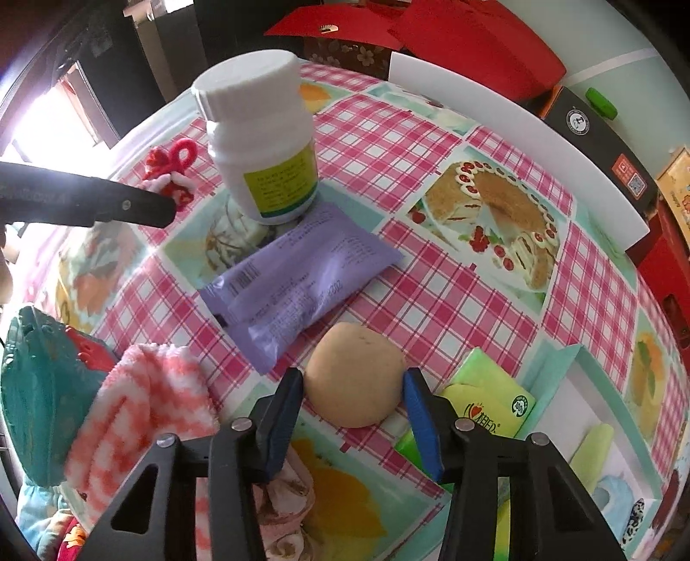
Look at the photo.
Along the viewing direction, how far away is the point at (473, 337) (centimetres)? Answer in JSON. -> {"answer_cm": 13.7}
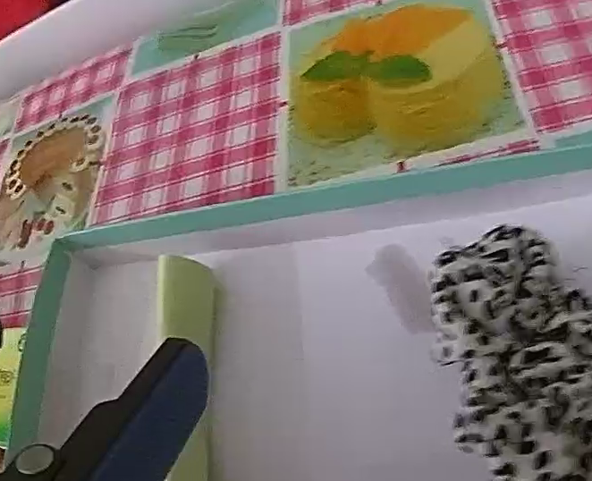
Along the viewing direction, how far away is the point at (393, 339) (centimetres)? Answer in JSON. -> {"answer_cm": 19.7}
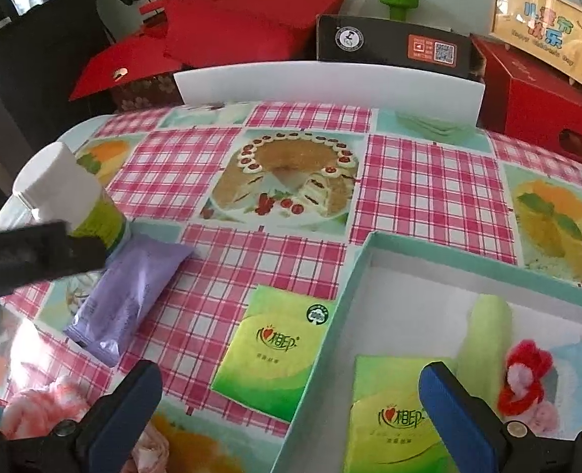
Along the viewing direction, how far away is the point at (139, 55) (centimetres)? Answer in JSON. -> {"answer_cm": 42.9}
